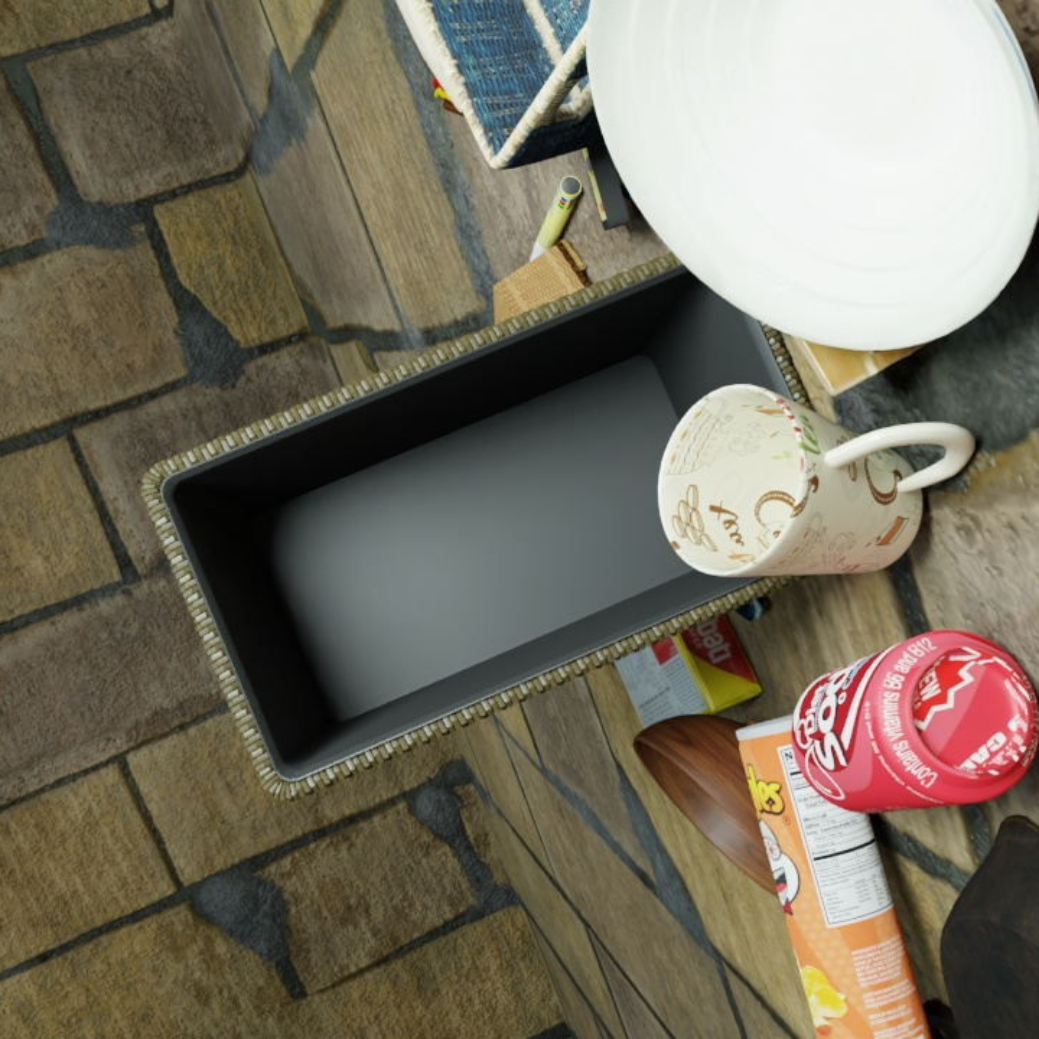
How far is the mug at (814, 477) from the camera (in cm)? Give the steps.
Edges: (659, 465), (922, 516)
Real size ≈ 11.5 cm
Size in pixels = √((922 − 659)² + (516 − 465)²) = 268 px
Focal length ≈ 1320 px
Distance = focal length × real size ÷ size in pixels = 1320 × 11.5 ÷ 268 = 56.6 cm
